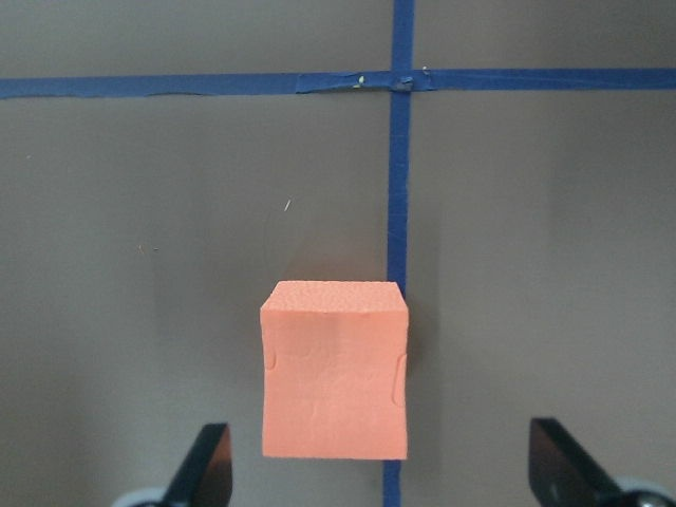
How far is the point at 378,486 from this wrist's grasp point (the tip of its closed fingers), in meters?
0.125

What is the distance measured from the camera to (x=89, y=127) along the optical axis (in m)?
0.238

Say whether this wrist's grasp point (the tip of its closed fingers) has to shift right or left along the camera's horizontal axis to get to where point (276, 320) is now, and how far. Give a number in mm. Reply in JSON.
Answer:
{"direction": "left", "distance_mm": 37}

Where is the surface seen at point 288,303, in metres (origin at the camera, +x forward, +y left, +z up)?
(0.201, 0.021, -0.020)

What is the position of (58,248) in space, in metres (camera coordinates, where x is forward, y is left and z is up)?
(0.247, 0.142, 0.003)

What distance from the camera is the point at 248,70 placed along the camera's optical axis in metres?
0.233

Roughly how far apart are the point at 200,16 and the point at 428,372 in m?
0.207

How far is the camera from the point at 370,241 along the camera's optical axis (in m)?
0.245

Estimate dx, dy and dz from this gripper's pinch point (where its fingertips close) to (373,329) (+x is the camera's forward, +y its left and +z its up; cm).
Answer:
(2.9, -0.1, 2.9)

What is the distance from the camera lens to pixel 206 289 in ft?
0.818

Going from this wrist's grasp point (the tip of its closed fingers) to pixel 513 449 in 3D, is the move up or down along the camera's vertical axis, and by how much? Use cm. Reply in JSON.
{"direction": "down", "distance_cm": 4.6}

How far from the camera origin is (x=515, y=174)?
0.238 meters

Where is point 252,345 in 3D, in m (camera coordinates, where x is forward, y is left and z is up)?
(0.254, 0.045, -0.047)

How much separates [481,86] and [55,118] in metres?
0.206

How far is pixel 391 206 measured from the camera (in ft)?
0.793

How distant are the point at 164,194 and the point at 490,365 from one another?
0.187 m

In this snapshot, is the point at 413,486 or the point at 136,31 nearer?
the point at 136,31

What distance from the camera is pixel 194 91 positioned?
0.770 ft

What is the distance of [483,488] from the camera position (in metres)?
0.264

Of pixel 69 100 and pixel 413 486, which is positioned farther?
pixel 413 486

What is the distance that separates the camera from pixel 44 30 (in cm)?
23.2

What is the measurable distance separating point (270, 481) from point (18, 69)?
244 millimetres

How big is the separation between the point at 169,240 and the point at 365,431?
0.133 m
